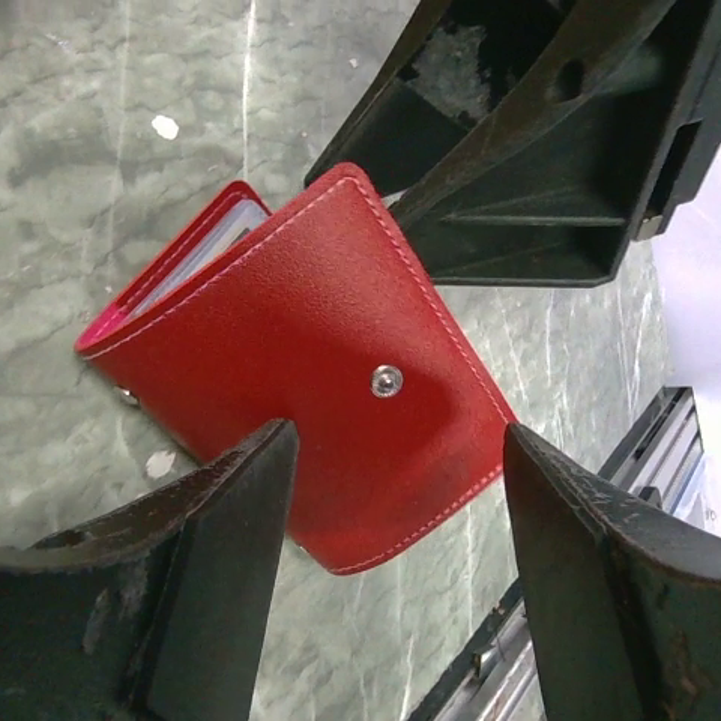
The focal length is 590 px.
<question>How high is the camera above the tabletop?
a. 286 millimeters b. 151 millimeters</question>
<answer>b</answer>
